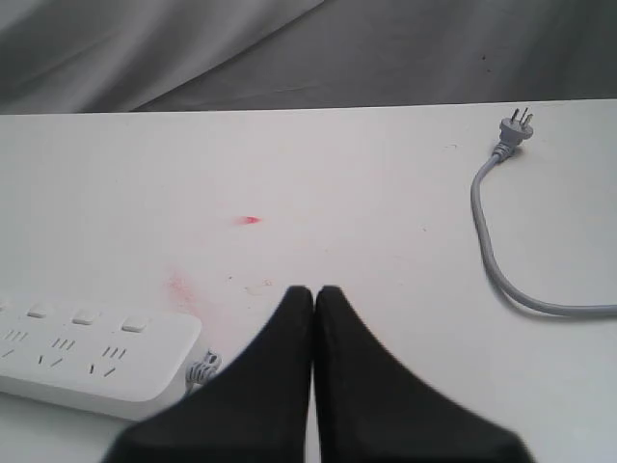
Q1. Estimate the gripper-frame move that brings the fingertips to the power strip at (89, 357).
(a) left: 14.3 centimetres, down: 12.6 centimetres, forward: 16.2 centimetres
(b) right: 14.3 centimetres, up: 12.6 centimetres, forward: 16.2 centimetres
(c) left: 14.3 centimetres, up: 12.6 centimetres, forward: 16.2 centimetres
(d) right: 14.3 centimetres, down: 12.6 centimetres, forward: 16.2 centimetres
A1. a

